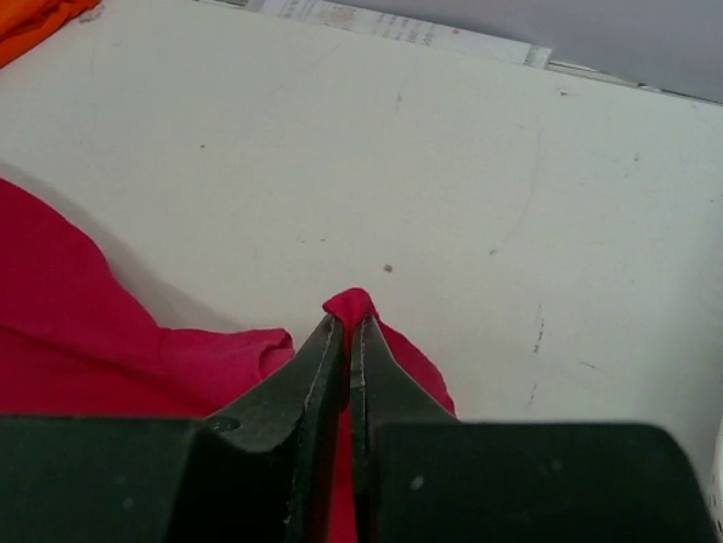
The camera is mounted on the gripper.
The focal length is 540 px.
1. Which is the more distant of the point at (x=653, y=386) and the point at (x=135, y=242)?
point at (x=135, y=242)
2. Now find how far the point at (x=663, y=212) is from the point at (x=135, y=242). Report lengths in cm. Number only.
39
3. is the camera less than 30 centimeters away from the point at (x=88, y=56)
nope
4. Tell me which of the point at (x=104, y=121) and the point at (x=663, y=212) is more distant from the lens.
point at (x=104, y=121)
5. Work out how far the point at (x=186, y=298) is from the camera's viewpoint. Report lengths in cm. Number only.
40
